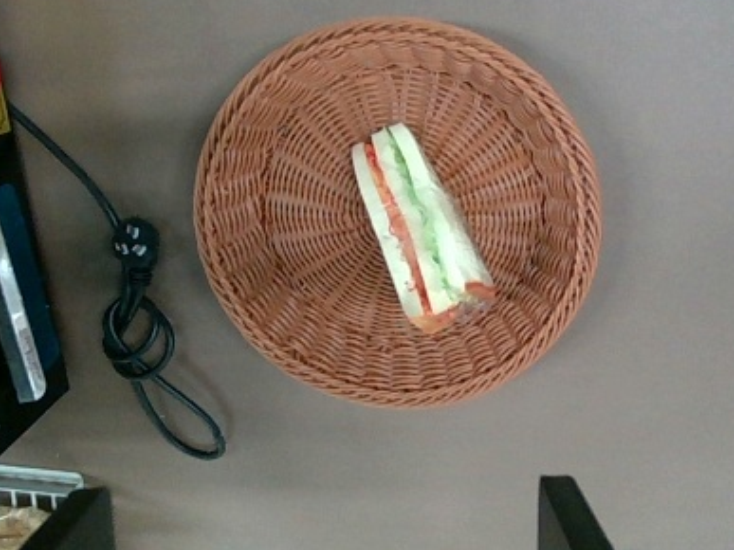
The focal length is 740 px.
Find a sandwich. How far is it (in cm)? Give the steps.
Position in the image: (422, 228)
Endpoints: (380, 244), (454, 207)
Apparent size = √((454 - 380)² + (244 - 207)²) = 83 px
True size ≈ 5.7 cm
Distance from the camera = focal length × true size / apparent size = 740 × 5.7 / 83 = 50.8 cm
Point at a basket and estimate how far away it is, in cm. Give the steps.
Position in the image: (264, 264)
Endpoints: (194, 213), (600, 213)
Apparent size = 600 - 194 = 406 px
True size ≈ 29.2 cm
Distance from the camera = focal length × true size / apparent size = 740 × 29.2 / 406 = 53.2 cm
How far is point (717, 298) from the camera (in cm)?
58.6
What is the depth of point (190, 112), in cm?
57.3
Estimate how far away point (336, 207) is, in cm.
57.2
